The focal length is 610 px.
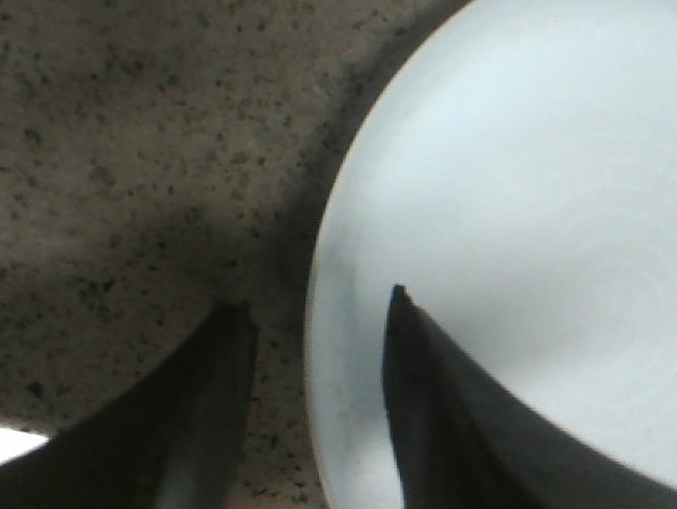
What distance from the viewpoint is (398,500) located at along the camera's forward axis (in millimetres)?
145

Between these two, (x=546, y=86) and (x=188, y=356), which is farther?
(x=546, y=86)

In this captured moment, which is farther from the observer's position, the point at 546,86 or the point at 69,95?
the point at 546,86

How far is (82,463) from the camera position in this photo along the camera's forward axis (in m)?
0.070

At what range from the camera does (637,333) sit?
6.68 inches

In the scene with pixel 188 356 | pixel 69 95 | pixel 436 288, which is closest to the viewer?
pixel 188 356

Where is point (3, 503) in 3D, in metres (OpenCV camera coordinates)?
(-0.033, 0.024, 0.061)

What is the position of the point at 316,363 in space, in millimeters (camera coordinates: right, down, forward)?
(-5, 23, 132)

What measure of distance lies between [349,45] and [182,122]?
0.145 feet

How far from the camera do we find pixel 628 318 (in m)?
0.169

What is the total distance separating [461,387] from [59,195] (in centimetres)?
9.2

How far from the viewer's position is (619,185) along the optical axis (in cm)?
16.5

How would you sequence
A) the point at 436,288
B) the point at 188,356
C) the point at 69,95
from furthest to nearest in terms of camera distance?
the point at 436,288 > the point at 69,95 > the point at 188,356

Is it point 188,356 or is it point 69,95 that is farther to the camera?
point 69,95

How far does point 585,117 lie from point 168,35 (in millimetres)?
107

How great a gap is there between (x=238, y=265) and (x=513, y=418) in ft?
0.252

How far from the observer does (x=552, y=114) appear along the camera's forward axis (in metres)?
0.157

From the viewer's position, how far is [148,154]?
0.134 metres

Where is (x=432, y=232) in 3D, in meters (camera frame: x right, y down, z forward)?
(0.023, -0.005, 0.151)

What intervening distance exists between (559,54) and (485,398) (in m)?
0.100

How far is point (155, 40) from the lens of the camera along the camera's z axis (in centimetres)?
13.3

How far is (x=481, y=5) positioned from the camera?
0.132 metres

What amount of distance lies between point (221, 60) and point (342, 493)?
0.099m
